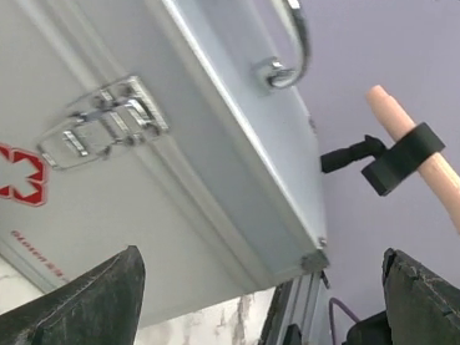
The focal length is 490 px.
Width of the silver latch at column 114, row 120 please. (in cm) 2.7 centimeters
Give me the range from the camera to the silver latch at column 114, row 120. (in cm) 20.3 centimeters
